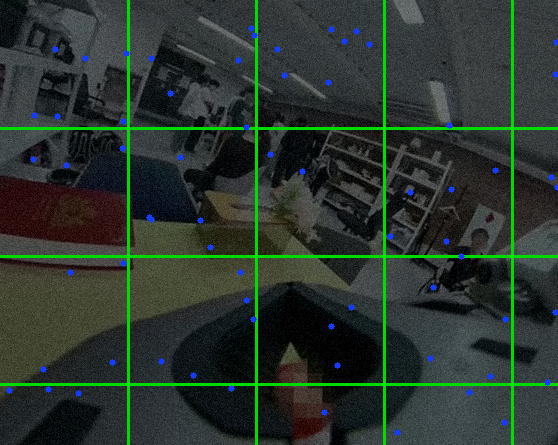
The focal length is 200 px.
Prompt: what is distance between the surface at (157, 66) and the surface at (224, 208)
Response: approximately 5.93 meters

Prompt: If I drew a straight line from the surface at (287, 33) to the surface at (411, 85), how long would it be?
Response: approximately 2.32 meters

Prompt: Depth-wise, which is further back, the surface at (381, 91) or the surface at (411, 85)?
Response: the surface at (381, 91)

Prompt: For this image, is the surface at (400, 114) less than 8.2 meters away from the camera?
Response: yes

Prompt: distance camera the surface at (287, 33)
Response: approximately 2.54 meters

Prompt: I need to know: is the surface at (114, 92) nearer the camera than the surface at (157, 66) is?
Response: yes

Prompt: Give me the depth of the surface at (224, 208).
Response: approximately 0.40 meters

